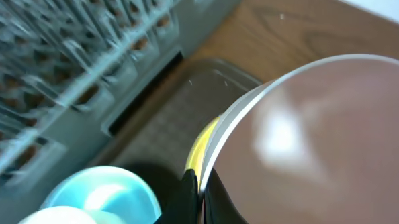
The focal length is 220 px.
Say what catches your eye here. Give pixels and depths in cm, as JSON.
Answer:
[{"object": "white bowl", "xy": [305, 122], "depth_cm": 12.6}]

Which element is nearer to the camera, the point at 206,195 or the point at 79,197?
the point at 206,195

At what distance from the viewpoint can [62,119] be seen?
0.657ft

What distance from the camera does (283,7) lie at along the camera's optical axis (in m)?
0.364

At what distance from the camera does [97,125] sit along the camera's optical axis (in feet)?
0.806

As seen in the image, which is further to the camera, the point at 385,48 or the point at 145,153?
the point at 385,48

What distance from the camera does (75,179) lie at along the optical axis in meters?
0.217

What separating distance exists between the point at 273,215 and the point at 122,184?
16.9 centimetres

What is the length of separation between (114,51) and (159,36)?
61mm

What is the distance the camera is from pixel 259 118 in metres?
0.120

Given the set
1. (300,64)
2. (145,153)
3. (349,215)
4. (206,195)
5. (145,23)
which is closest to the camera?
(206,195)

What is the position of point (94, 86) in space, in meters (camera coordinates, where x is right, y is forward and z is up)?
(-0.104, 0.213, 0.025)

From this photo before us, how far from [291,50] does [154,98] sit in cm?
21.7

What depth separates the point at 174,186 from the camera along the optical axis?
256 mm

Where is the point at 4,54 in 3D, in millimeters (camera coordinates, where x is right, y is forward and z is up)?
(-304, 330, 89)

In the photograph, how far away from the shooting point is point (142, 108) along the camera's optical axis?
293mm

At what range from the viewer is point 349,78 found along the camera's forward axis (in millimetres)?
108

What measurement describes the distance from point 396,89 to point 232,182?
93 millimetres
